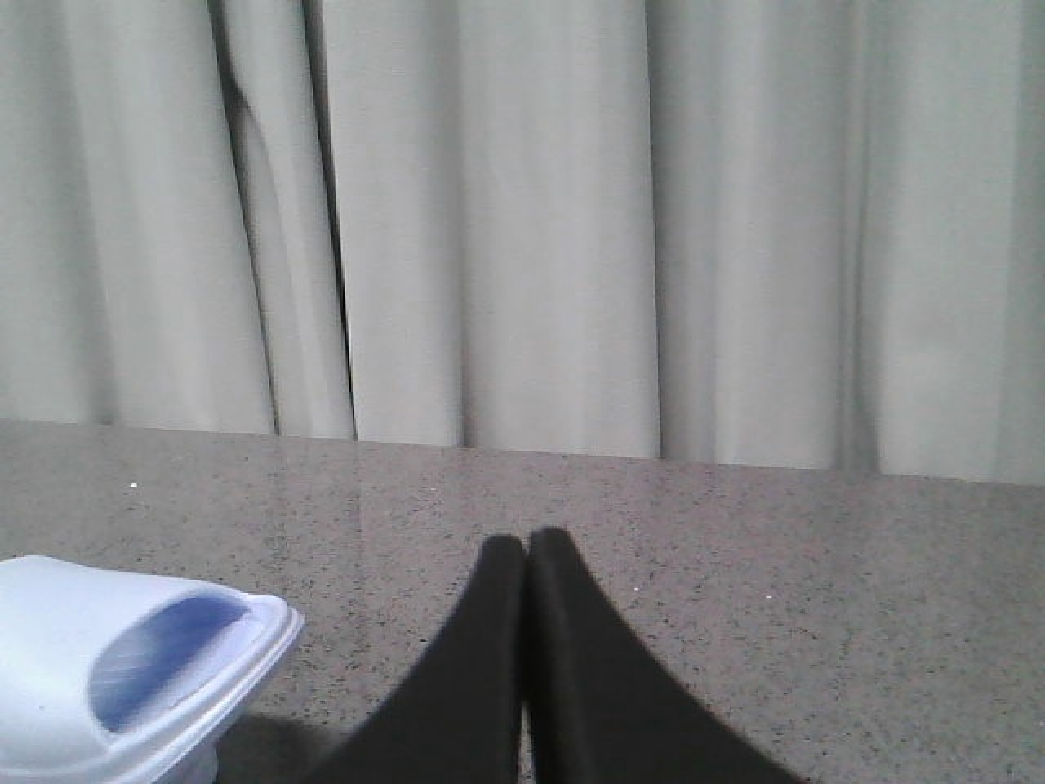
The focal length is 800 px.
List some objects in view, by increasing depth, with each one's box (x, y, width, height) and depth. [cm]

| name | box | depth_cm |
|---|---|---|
| white plastic container | [0, 555, 302, 229] | 25.1 |
| gray curtain | [0, 0, 1045, 482] | 59.4 |

